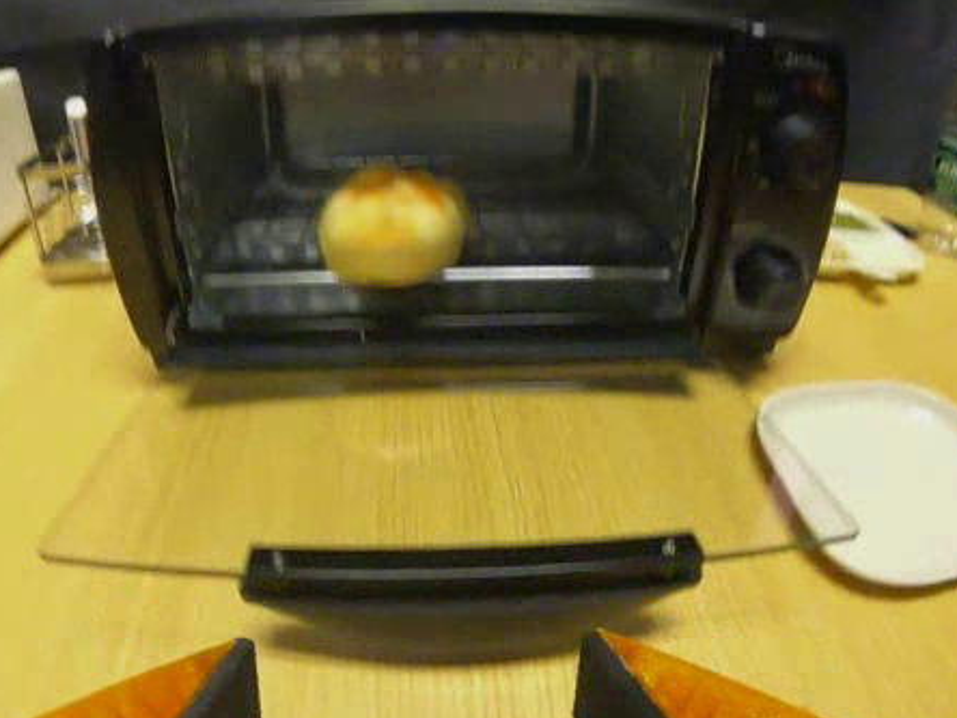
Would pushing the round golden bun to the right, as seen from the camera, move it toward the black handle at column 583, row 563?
yes
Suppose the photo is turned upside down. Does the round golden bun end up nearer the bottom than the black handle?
yes
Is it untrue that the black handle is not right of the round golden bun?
yes
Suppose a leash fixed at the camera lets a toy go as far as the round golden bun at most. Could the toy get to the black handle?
yes
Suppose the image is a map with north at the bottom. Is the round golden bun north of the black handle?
no
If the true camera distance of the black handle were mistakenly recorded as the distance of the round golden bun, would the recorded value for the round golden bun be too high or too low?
too low
